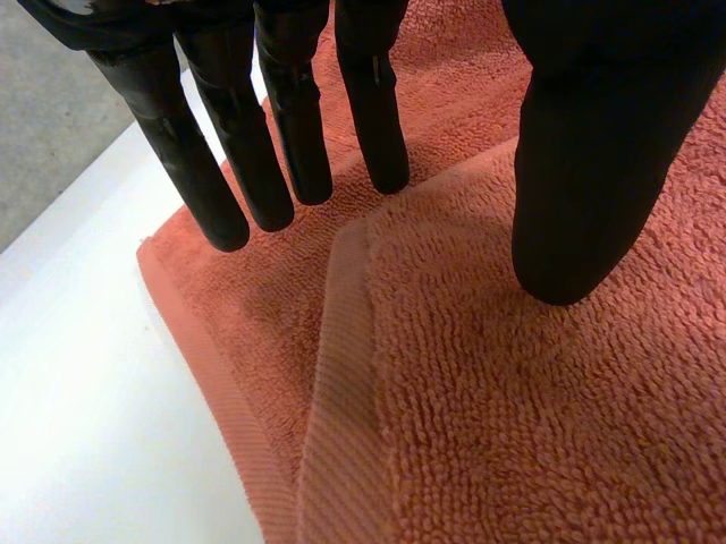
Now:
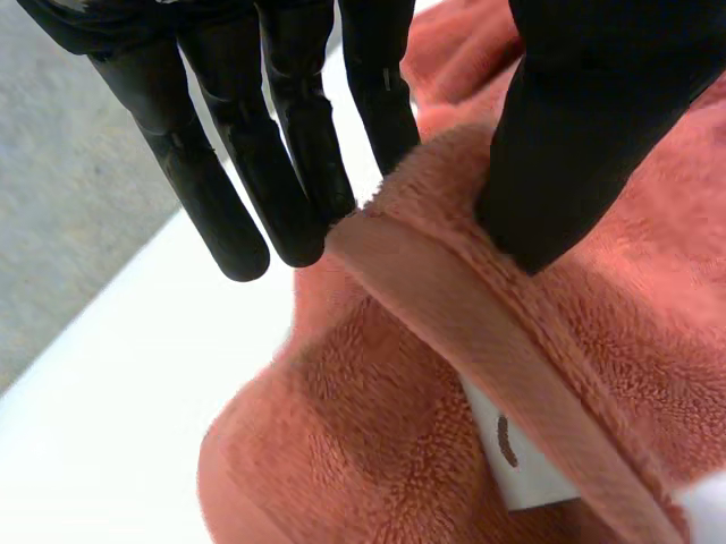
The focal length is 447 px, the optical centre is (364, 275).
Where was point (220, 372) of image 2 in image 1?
[121, 347]
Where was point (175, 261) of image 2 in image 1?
[82, 219]
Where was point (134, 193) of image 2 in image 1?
[33, 140]
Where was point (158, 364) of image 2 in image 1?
[48, 339]
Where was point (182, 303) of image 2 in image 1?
[84, 266]
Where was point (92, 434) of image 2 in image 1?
out of view
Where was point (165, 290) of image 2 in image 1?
[67, 253]
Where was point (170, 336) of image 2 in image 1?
[67, 305]
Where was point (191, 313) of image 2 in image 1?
[93, 277]
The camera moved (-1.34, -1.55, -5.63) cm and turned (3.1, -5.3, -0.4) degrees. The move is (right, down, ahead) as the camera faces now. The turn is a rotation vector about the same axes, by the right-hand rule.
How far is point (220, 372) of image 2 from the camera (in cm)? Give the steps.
In image 1: (121, 347)
Lens distortion: small
With the camera's turn undone = (121, 347) rotated by (-3.1, 5.3, 0.4) degrees = (170, 367)
Parallax in x = 170 - 220 = -50 px
Pixels from centre = 170 - 364 = -194 px
Depth = (focal length * move right - pixels from centre * move ahead) / parallax = (447 * (-1.34) - (-194) * (-5.63)) / (-50) = (-598.98 - 1092.22) / (-50) = -1691.2 / (-50) = 33.8 cm
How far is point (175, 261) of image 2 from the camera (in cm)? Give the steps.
In image 1: (82, 219)
Lens distortion: small
With the camera's turn undone = (82, 219) rotated by (-3.1, 5.3, 0.4) degrees = (138, 244)
Parallax in x = 138 - 175 = -37 px
Pixels from centre = 138 - 364 = -226 px
Depth = (focal length * move right - pixels from centre * move ahead) / parallax = (447 * (-1.34) - (-226) * (-5.63)) / (-37) = (-598.98 - 1272.38) / (-37) = -1871.36 / (-37) = 50.6 cm
